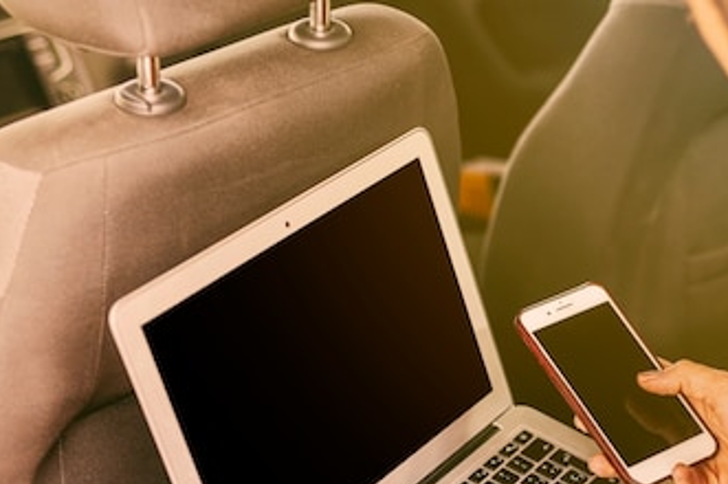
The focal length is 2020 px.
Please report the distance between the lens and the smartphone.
1.40 meters
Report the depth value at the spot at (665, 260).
1.59 meters
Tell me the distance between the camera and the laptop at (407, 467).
1.34 meters
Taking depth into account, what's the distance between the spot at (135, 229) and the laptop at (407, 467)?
0.26 meters
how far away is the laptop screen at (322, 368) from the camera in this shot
1.28 meters
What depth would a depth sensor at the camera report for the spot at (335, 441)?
1.29 meters
